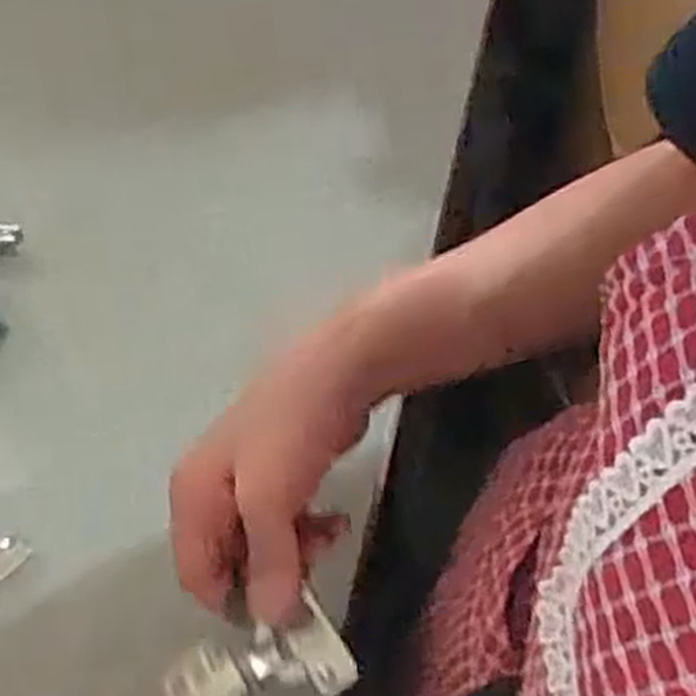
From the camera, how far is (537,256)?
1.450 ft

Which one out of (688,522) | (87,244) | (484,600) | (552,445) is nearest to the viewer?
(688,522)

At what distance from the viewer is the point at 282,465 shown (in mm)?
421

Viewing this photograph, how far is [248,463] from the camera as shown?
16.48 inches

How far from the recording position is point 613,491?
9.38 inches

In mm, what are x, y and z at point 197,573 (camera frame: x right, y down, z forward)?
(-69, 104, 441)

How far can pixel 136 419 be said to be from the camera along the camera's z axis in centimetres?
59.3

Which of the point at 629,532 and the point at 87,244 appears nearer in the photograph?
the point at 629,532

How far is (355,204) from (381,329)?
325 mm

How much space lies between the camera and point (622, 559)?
235mm

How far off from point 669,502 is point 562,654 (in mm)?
65

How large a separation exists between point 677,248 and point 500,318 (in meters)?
0.201

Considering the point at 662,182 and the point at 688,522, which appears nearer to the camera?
the point at 688,522

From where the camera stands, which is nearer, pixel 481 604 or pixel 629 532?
pixel 629 532

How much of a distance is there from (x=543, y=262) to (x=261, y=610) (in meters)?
0.202

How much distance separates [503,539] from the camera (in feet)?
1.378

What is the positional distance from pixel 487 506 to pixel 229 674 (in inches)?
8.23

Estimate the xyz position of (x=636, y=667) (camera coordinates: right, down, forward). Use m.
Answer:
(0.069, 0.076, 0.230)

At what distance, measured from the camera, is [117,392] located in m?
0.599

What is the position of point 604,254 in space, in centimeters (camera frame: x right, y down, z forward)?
(11.8, -4.3, 44.2)

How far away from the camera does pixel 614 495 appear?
0.238m

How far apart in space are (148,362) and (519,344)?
26.0 centimetres

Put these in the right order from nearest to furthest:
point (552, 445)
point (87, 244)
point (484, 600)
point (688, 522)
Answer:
point (688, 522), point (484, 600), point (552, 445), point (87, 244)
